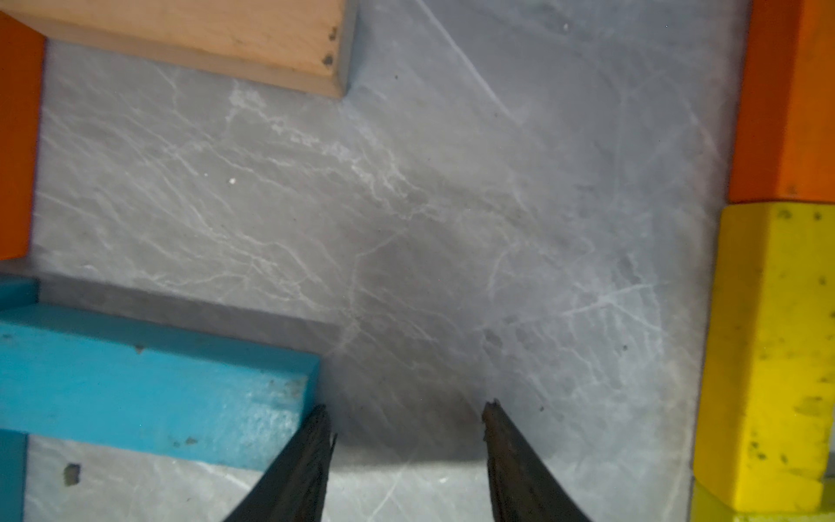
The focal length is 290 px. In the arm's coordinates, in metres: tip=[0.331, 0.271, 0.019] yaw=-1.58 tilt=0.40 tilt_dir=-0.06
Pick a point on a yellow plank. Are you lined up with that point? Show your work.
Yellow plank: at (749, 461)
Where the gripper would land: (410, 412)
Gap right in the picture ~ 0.105 m
Gap up in the picture ~ -0.007 m
Picture right, in the arm's axes = (cos(yaw), sin(yaw)) = (cos(-1.58), sin(-1.58)) = (-0.009, -1.000)
Picture up, in the arm's axes = (-sin(yaw), cos(yaw)) = (1.000, -0.009)
Move = gap right * picture right + gap up * picture up = 0.105 * (-0.009, -1.000) + (-0.007) * (1.000, -0.009) = (-0.008, -0.105) m
Target = tip + move = (0.331, 0.271) + (-0.008, -0.105) = (0.323, 0.166) m
Distance to move = sqrt((-0.008)**2 + (-0.105)**2) = 0.105 m
Lined up (within 0.02 m)? 0.105 >= 0.02, so no
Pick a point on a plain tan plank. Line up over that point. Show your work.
Plain tan plank: at (279, 42)
Where the gripper would land: (410, 412)
Gap right in the picture ~ -0.035 m
Gap up in the picture ~ 0.104 m
Picture right, in the arm's axes = (cos(yaw), sin(yaw)) = (cos(-1.58), sin(-1.58)) = (-0.009, -1.000)
Picture up, in the arm's axes = (-sin(yaw), cos(yaw)) = (1.000, -0.009)
Move = gap right * picture right + gap up * picture up = -0.035 * (-0.009, -1.000) + 0.104 * (1.000, -0.009) = (0.104, 0.034) m
Target = tip + move = (0.331, 0.271) + (0.104, 0.034) = (0.435, 0.305) m
Distance to move = sqrt(0.104**2 + 0.034**2) = 0.109 m
Lined up already (within 0.02 m)? 0.109 >= 0.02, so no
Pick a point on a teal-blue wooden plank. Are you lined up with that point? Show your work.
Teal-blue wooden plank: at (105, 379)
Where the gripper would land: (410, 412)
Gap right in the picture ~ -0.085 m
Gap up in the picture ~ 0.019 m
Picture right, in the arm's axes = (cos(yaw), sin(yaw)) = (cos(-1.58), sin(-1.58)) = (-0.009, -1.000)
Picture up, in the arm's axes = (-sin(yaw), cos(yaw)) = (1.000, -0.009)
Move = gap right * picture right + gap up * picture up = -0.085 * (-0.009, -1.000) + 0.019 * (1.000, -0.009) = (0.020, 0.085) m
Target = tip + move = (0.331, 0.271) + (0.020, 0.085) = (0.351, 0.356) m
Distance to move = sqrt(0.020**2 + 0.085**2) = 0.087 m
Lined up (within 0.02 m)? 0.087 >= 0.02, so no
